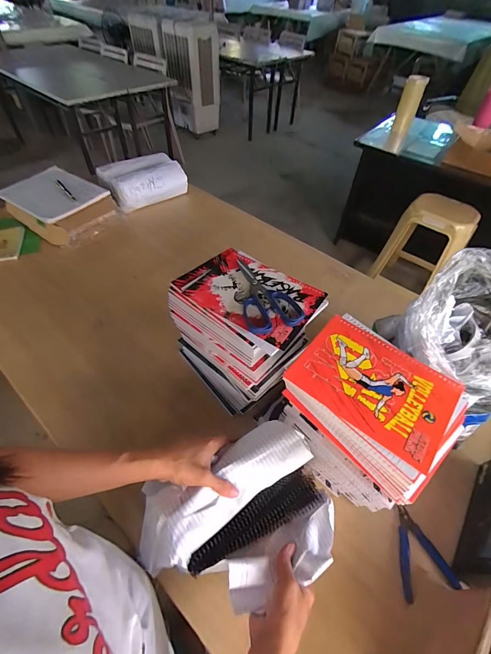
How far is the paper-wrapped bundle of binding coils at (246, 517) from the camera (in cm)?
43.1
